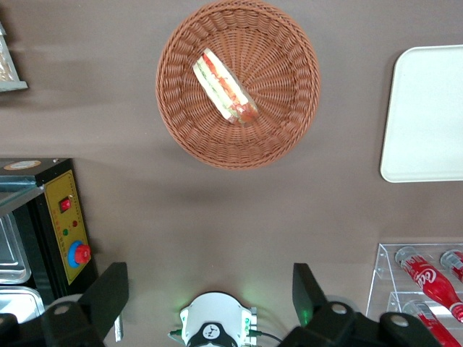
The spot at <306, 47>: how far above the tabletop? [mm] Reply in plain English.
The spot at <306, 47> is 61 mm above the tabletop.
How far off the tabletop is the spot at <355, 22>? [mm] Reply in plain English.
The spot at <355, 22> is 0 mm above the tabletop.
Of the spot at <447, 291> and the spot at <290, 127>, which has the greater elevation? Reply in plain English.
The one that's higher is the spot at <447, 291>.
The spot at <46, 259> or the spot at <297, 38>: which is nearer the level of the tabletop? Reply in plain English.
The one that's lower is the spot at <297, 38>.
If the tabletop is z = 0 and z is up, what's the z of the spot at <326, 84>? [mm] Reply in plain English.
The spot at <326, 84> is 0 mm above the tabletop.
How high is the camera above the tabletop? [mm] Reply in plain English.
The lens's height over the tabletop is 580 mm.
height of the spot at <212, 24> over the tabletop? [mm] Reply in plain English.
The spot at <212, 24> is 33 mm above the tabletop.
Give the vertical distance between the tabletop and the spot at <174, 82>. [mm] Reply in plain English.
Measured up from the tabletop, the spot at <174, 82> is at 29 mm.
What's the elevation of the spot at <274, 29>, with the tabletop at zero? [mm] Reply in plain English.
Relative to the tabletop, the height of the spot at <274, 29> is 34 mm.
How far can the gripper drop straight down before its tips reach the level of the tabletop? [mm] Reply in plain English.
To bring its tips level with the tabletop, the hand must descend 445 mm.
